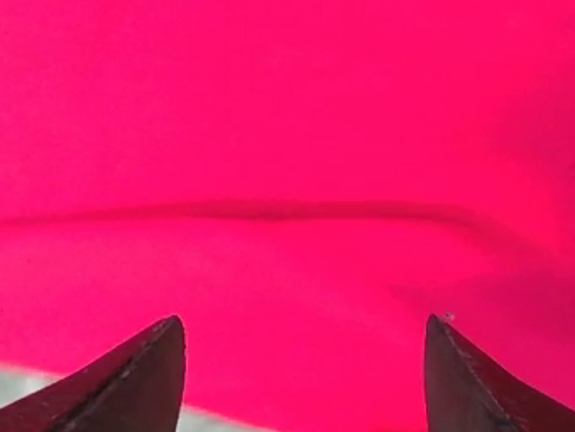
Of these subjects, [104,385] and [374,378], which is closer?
[104,385]

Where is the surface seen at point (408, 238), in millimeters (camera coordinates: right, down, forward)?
(42, 8, 229)

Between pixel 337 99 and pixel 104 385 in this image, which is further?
pixel 337 99

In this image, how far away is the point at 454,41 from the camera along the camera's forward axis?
207mm

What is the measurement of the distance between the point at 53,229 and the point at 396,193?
160 millimetres

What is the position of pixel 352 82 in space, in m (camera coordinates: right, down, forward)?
(0.022, -0.045, 0.225)

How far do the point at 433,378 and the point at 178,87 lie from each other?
16.6cm

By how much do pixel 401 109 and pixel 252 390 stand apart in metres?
0.13

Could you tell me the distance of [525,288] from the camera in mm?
216

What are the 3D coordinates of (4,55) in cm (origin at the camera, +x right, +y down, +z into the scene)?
(-12.0, -6.8, 29.1)

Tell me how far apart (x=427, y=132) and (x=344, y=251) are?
5.2 cm

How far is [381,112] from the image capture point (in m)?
0.22

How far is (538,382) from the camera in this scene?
0.22 metres

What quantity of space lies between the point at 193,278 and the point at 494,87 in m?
0.14

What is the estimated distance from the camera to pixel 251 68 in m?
0.24

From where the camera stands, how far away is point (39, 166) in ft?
0.98

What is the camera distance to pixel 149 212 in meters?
0.28

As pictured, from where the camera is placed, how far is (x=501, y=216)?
21.3 centimetres

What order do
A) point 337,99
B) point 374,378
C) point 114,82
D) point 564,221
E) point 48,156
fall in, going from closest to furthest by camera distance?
1. point 564,221
2. point 337,99
3. point 374,378
4. point 114,82
5. point 48,156

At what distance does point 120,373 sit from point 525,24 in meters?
0.15

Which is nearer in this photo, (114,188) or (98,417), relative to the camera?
(98,417)

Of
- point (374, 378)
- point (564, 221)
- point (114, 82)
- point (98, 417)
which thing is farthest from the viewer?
point (114, 82)

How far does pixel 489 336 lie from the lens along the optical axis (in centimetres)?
22.5
